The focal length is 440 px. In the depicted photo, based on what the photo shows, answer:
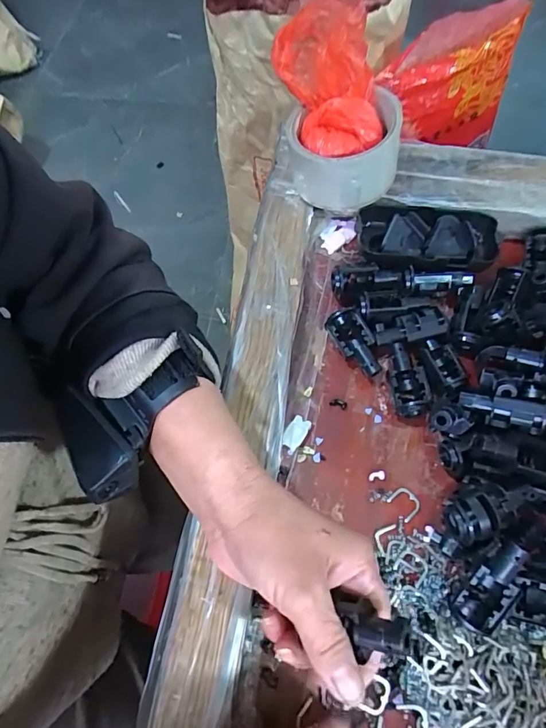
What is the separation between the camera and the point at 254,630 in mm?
262

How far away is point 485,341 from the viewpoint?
12.63 inches

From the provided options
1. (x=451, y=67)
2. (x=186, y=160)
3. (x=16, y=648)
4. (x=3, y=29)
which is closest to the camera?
(x=16, y=648)

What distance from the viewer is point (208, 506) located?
8.62 inches

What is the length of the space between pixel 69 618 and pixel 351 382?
0.814ft

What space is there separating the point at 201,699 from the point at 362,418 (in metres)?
0.191

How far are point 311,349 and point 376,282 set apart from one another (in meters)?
0.075

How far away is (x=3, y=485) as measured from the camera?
0.602 feet

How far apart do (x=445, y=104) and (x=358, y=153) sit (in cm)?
41.5

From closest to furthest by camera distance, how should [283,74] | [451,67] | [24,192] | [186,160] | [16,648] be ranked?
1. [24,192]
2. [16,648]
3. [283,74]
4. [451,67]
5. [186,160]

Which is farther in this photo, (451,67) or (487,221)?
(451,67)

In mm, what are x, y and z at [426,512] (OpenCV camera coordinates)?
(101, 97, 289)

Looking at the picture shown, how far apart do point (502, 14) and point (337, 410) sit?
0.596 meters

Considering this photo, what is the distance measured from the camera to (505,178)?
36.8 cm

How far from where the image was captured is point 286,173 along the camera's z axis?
0.385m

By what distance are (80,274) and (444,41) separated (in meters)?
0.641

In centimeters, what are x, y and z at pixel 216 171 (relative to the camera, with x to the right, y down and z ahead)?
(-18.3, -62.4, 142.5)

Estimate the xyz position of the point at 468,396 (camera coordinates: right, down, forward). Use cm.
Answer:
(13.0, 2.2, 29.3)

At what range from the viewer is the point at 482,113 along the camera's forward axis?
2.166ft

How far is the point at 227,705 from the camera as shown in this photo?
0.778 ft

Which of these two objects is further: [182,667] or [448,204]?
[448,204]

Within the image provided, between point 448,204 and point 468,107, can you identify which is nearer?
point 448,204

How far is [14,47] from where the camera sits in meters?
1.726
